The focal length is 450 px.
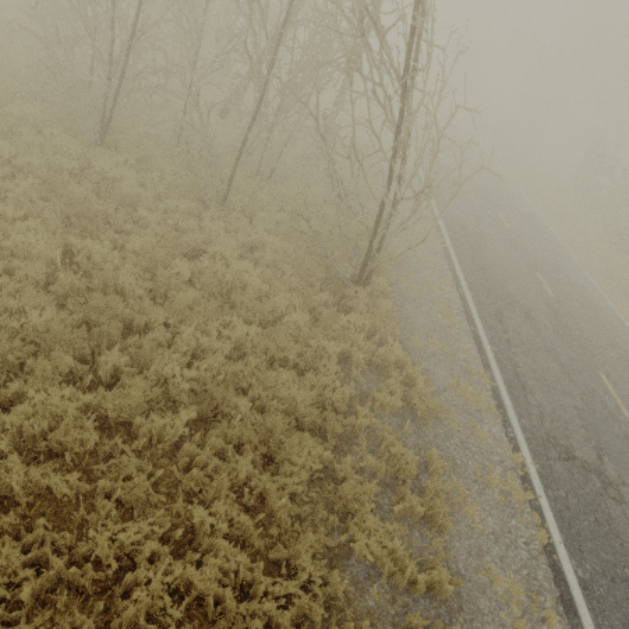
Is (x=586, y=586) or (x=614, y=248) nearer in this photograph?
(x=586, y=586)

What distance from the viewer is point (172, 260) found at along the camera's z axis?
8.53 meters

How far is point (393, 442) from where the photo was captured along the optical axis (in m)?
7.44

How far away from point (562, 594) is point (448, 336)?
5582 millimetres

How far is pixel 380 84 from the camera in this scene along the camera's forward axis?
7.51m

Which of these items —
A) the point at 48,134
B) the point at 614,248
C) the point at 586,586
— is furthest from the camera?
the point at 614,248

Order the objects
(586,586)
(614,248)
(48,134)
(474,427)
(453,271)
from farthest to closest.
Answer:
1. (614,248)
2. (453,271)
3. (48,134)
4. (474,427)
5. (586,586)

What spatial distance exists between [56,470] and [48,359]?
1721 mm

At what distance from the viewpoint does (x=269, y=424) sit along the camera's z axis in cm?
645

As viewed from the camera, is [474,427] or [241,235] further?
[241,235]

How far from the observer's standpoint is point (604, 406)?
10.8 meters

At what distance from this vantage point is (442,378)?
9.60 m

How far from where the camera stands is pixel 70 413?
542 centimetres

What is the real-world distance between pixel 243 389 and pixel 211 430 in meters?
1.16

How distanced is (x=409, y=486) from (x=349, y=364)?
9.10 feet

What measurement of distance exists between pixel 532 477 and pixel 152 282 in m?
7.66

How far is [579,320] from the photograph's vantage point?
561 inches

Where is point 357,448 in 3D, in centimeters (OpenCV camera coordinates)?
(70, 215, 728)

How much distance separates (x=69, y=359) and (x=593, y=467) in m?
9.65

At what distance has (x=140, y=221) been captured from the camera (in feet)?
31.4

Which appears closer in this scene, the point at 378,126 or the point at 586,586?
the point at 586,586
